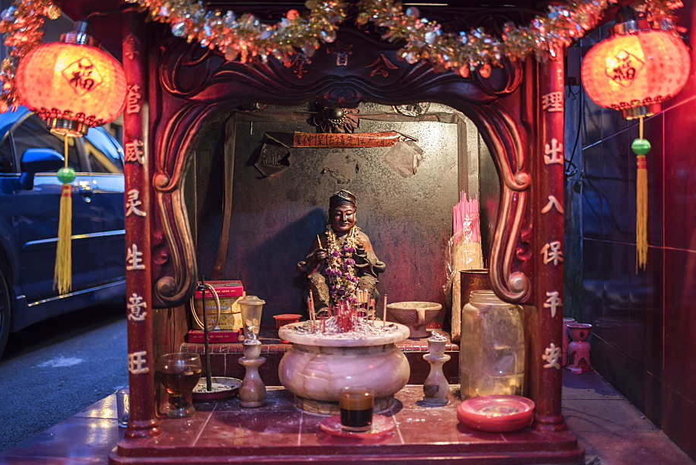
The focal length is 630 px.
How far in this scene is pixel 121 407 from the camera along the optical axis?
374 cm

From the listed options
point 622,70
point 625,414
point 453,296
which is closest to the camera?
point 622,70

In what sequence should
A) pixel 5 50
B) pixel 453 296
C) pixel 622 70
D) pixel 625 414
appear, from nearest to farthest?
pixel 622 70
pixel 625 414
pixel 453 296
pixel 5 50

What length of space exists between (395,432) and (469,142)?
2.82 metres

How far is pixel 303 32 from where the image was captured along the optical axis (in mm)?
3153

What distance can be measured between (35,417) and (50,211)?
2290 millimetres

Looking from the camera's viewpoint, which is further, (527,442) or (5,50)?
(5,50)

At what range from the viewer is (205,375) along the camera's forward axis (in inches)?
180

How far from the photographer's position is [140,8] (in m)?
3.16

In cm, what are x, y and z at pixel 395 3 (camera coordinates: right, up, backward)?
(24, 114, -313)

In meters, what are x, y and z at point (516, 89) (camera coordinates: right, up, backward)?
(0.94, 0.80, -3.50)

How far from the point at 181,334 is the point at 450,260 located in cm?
226

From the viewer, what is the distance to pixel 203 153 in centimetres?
531

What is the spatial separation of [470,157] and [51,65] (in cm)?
343

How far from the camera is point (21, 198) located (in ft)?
18.6

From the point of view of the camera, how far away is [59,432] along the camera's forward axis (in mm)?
3821

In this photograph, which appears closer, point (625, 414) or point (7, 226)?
point (625, 414)

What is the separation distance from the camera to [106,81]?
124 inches

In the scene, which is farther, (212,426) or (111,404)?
(111,404)

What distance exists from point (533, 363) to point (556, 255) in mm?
668

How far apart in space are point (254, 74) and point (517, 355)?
7.45 feet

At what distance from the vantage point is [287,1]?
340 cm

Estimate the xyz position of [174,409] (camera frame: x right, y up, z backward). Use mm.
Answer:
(-1040, -1061, -3752)
